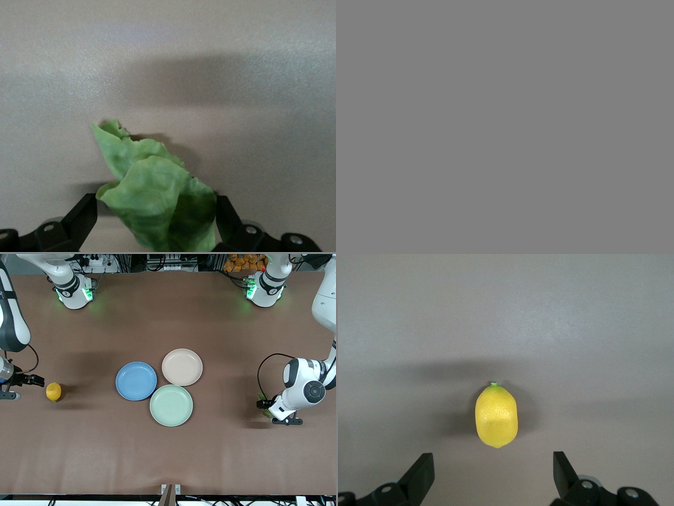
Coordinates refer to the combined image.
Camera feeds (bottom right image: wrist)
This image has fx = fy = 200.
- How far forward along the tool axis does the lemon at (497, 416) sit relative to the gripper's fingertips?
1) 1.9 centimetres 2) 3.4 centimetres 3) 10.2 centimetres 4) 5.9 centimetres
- 3) 10.2 centimetres
